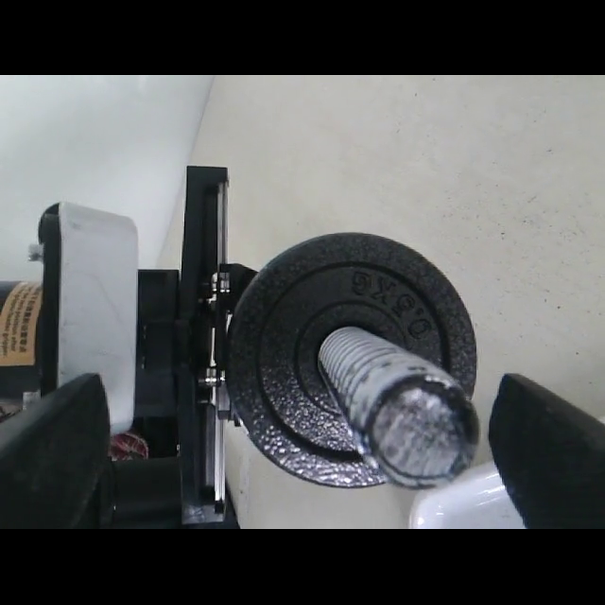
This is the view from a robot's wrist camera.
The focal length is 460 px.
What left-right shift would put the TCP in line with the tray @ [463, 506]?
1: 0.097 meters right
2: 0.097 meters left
1
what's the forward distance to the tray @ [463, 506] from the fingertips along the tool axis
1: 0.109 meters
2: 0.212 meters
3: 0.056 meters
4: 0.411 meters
1
